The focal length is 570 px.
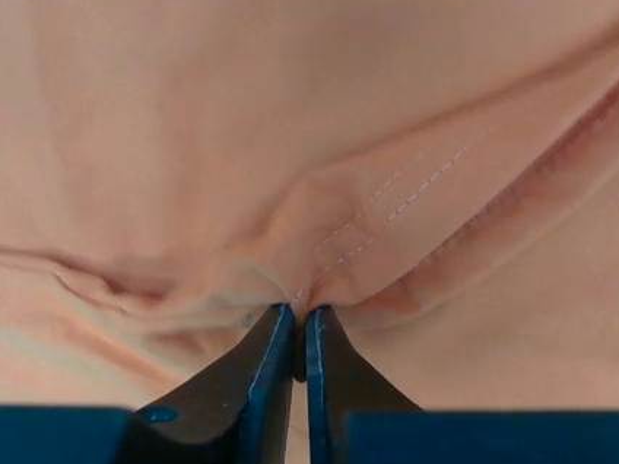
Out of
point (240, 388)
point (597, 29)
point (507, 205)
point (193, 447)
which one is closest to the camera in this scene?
point (193, 447)

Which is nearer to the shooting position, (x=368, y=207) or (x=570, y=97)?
(x=570, y=97)

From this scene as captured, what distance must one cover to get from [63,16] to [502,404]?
17.1cm

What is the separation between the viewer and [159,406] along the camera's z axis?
8.0cm

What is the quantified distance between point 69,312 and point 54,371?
2.9cm

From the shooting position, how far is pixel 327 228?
0.165 m

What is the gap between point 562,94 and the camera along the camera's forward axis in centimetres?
13.8

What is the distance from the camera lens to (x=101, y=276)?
0.614 ft

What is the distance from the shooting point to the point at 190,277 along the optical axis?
0.592 feet

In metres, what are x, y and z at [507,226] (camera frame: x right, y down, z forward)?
(0.054, -0.001, 0.153)

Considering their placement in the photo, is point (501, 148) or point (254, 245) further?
point (254, 245)

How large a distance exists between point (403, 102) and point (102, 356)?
13.2 centimetres

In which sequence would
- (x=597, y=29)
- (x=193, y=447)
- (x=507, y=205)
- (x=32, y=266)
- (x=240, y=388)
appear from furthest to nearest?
(x=32, y=266) → (x=507, y=205) → (x=597, y=29) → (x=240, y=388) → (x=193, y=447)

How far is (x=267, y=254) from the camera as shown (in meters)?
0.169

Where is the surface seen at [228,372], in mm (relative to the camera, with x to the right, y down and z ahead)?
(-14, 24, 97)

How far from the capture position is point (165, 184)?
0.560 ft

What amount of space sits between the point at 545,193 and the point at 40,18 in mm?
144

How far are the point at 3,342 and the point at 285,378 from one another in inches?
4.98

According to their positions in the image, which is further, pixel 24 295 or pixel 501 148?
pixel 24 295

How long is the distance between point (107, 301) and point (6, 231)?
0.040 meters

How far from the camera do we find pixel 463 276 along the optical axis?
160mm

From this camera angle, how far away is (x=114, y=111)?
164 mm

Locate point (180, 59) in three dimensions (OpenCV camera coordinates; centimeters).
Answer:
(-3.4, -4.6, 15.4)
